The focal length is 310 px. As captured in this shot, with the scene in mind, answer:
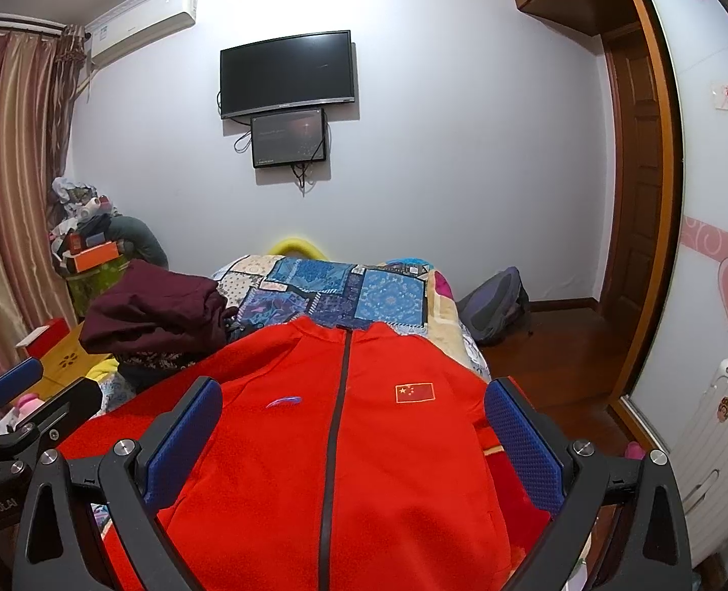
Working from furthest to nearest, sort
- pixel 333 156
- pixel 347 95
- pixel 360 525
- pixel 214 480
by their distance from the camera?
1. pixel 333 156
2. pixel 347 95
3. pixel 214 480
4. pixel 360 525

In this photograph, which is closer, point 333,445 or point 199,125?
point 333,445

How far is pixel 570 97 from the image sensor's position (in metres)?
1.327

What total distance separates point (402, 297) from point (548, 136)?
1460 mm

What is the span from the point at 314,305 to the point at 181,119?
141.5cm

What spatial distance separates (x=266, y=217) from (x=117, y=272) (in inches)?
35.63

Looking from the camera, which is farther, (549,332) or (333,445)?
(549,332)

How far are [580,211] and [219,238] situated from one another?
2229 mm

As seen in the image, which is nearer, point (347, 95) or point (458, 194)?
point (347, 95)

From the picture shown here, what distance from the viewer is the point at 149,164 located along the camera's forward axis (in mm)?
1390

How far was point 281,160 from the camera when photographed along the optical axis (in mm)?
1403

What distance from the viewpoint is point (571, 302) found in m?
1.848

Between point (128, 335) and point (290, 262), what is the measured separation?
0.637 m

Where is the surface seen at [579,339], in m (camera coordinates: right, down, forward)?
(1.275, 0.257, 1.508)

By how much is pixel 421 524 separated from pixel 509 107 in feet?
6.131

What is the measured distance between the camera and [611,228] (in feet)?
5.155

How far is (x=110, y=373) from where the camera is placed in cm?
50.1

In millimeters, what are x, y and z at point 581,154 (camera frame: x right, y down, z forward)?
(1383, -880, 1468)

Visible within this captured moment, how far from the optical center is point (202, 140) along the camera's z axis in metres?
1.382

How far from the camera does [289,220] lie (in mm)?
1596

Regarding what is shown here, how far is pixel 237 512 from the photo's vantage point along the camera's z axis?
241 mm

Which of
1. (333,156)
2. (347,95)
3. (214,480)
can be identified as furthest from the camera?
(333,156)

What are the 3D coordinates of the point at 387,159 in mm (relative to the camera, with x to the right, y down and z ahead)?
(123, -697, 1489)
